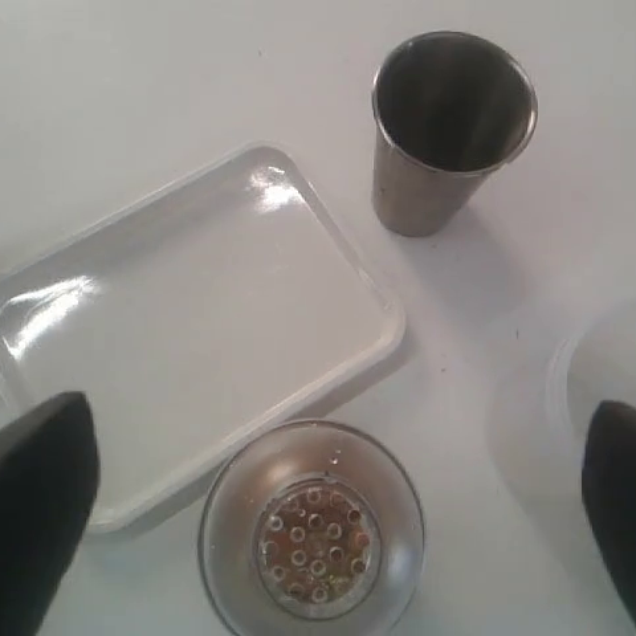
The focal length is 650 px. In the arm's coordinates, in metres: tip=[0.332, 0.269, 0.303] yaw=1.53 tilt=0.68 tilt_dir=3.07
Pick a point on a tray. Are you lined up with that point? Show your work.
Tray: pixel (219, 305)
Going straight down, the gripper lands at: (322, 493)
Offset right in the picture: about -0.067 m
Offset up in the picture: about 0.121 m
Picture right, in the arm's axes = (cos(yaw), sin(yaw)) = (cos(1.53), sin(1.53)) = (0.041, 0.999)
Picture up, in the arm's axes = (-sin(yaw), cos(yaw)) = (-0.999, 0.041)
Move = offset right * picture right + offset up * picture up = -0.067 * (0.041, 0.999) + 0.121 * (-0.999, 0.041) = (-0.124, -0.062) m
New position = tip + move = (0.332, 0.269) + (-0.124, -0.062) = (0.208, 0.207) m
Distance to move = sqrt((-0.124)^2 + (-0.062)^2) = 0.139 m
Lined up (within 0.02 m)? 0.139 >= 0.02, so no
